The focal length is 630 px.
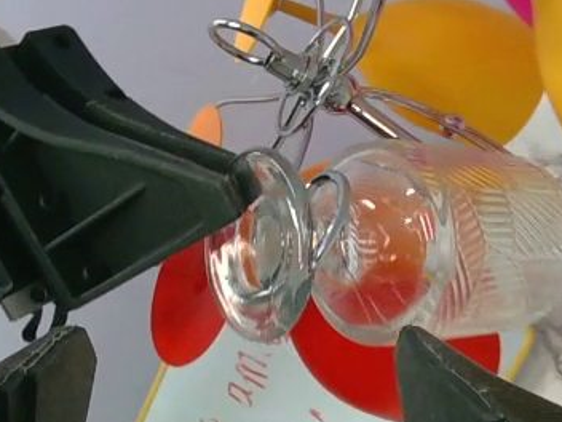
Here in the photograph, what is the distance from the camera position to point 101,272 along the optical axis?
0.22 m

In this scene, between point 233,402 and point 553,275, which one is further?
point 233,402

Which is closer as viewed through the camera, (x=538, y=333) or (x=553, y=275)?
(x=553, y=275)

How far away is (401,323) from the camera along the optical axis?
7.55 inches

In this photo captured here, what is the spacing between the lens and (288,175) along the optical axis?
167 millimetres

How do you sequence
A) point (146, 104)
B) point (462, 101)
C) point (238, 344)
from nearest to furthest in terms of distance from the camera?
point (462, 101)
point (238, 344)
point (146, 104)

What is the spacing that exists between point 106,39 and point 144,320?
303 millimetres

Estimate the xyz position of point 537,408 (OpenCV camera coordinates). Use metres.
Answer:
(0.038, 0.029, 0.090)

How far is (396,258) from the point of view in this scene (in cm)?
18.6

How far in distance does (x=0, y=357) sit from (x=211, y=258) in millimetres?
559

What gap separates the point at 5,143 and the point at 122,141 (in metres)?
0.05

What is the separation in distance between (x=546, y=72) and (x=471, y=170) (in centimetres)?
4.7

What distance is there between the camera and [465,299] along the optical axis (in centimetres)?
19.5

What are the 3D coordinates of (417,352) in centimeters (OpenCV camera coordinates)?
(2.8, 2.9, 12.7)

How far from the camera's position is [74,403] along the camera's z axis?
0.425ft

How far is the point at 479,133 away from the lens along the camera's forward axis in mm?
354

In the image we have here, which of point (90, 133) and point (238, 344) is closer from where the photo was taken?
point (90, 133)

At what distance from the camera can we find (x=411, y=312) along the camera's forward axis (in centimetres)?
19.0

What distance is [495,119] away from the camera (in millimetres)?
371

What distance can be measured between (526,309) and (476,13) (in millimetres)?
219

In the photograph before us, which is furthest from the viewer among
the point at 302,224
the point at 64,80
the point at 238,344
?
the point at 238,344

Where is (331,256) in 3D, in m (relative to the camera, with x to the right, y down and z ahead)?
(0.015, 0.014, 0.191)

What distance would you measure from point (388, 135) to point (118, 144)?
0.399 feet
